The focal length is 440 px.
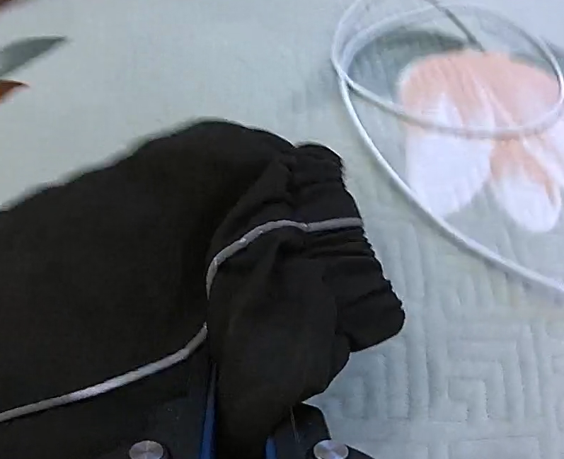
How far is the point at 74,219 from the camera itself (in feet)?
0.493

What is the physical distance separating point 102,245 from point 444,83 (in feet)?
0.720

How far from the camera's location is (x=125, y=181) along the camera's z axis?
0.515 feet

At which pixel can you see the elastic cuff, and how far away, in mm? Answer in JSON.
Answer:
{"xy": [339, 239], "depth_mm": 124}

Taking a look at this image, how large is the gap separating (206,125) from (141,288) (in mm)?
69

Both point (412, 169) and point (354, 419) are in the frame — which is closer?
point (354, 419)

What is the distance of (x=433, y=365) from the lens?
0.151 metres

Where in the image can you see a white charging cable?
[460,126]

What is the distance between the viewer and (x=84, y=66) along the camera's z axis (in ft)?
0.902

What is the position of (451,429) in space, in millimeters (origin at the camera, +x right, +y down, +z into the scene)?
(63, 71, 137)

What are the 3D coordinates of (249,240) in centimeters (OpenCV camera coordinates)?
(-0.9, 0.3, 12.0)

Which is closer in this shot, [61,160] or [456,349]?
[456,349]

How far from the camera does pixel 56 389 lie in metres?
0.118

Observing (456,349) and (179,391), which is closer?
(179,391)

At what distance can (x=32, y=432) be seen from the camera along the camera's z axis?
0.110 meters

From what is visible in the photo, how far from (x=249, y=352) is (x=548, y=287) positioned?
14.6 cm

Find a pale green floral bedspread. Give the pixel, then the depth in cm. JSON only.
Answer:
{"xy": [557, 423], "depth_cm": 13.3}

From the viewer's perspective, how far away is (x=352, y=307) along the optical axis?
117 mm

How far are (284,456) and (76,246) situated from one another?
0.107m

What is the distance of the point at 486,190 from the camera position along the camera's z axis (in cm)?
19.9
